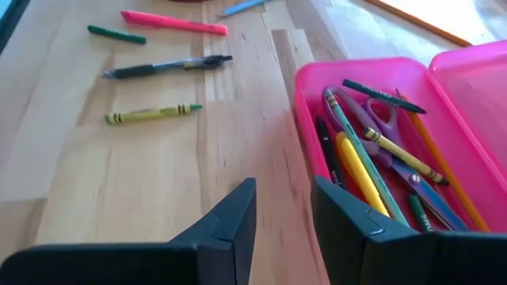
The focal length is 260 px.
In the gripper's forward direction, the gap from the tips to the yellow crayon measures 14.7 centimetres.
The gap from the gripper tips to the purple-handled scissors is around 19.7 centimetres.
With respect to the gripper tips, the lateral displacement of the yellow crayon is 11.5 centimetres to the left.
